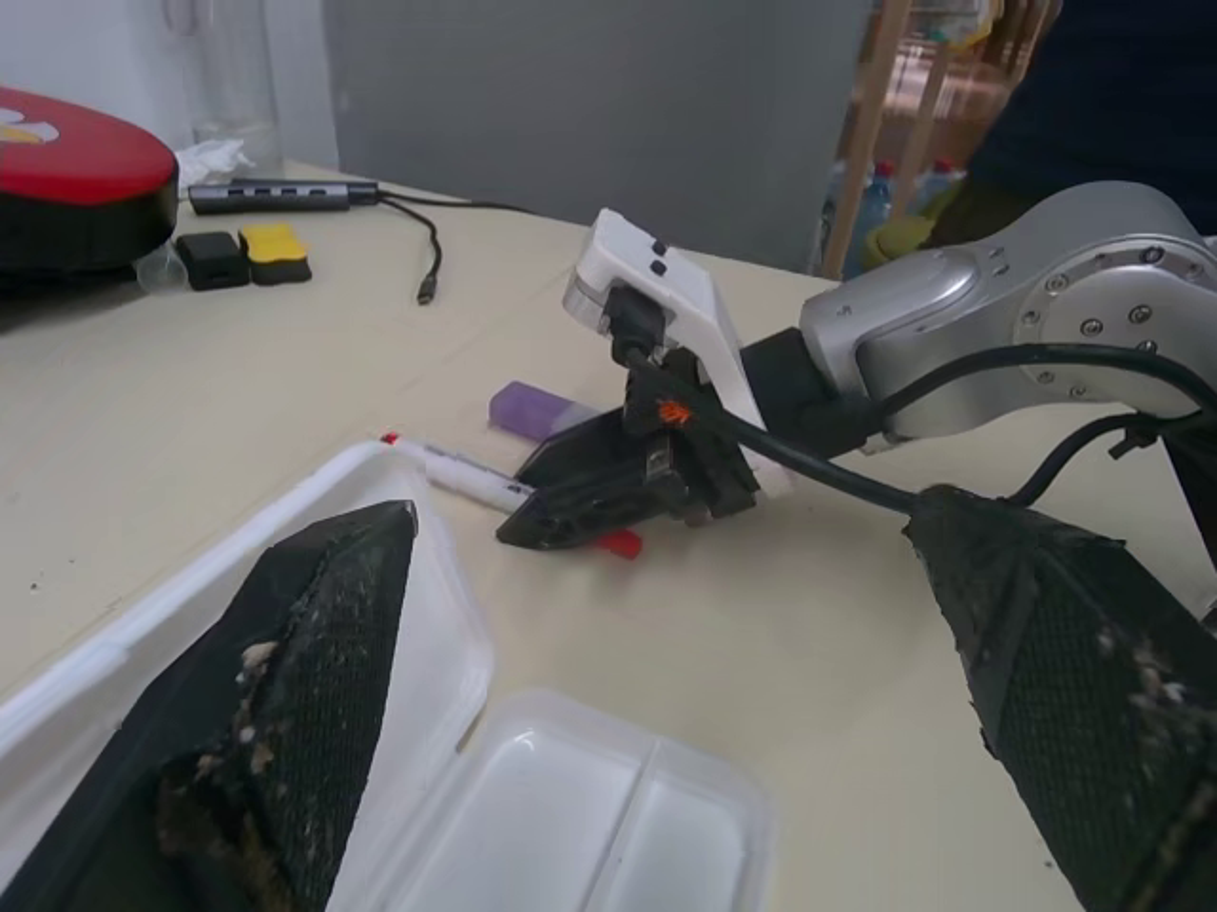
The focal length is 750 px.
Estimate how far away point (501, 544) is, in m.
0.30
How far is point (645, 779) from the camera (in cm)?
22.5
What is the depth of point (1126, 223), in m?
0.21
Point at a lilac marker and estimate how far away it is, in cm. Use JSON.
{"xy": [525, 409], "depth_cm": 36.5}
